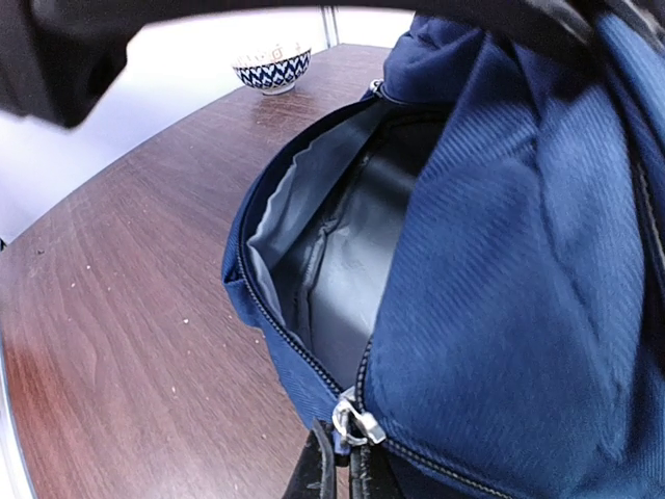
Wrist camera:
(1) How far from the camera would you say pixel x=265, y=163 is, in m? Tell me briefly.
Solution: Around 0.329 m.
(2) Any idea how far pixel x=178, y=115 is from pixel x=265, y=163, in m? Tell me briefly.
Solution: I get 0.285 m.
(3) Depth order question: does pixel x=67, y=296 come after pixel x=583, y=343 going away from the camera? True or false?
Solution: True.
(4) Could you figure out which of pixel x=178, y=115 and pixel x=457, y=467 is farther away? Tell me briefly.
Solution: Farther: pixel x=178, y=115
(5) Say the depth of pixel x=548, y=210. Give it in m. Tell me briefly.
Solution: I'd say 0.057 m.
(6) Depth estimate for pixel x=602, y=384, please. Give it in m. Tell me briefly.
Solution: About 0.049 m from the camera.
